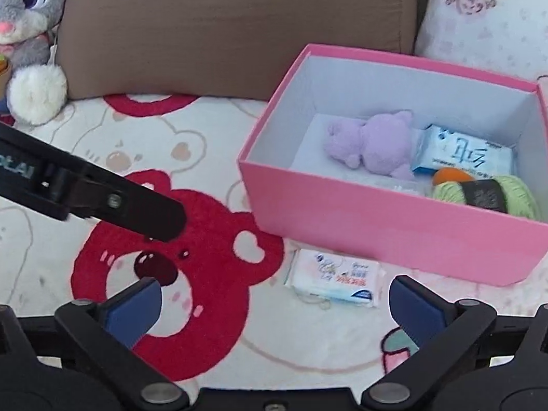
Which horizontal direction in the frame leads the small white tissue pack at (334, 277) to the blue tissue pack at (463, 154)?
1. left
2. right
2.
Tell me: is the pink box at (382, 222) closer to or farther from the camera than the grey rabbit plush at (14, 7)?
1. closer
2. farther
1.
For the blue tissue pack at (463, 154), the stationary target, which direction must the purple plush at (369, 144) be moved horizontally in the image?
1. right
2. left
1.
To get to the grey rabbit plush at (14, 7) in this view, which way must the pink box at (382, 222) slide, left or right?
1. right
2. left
2.
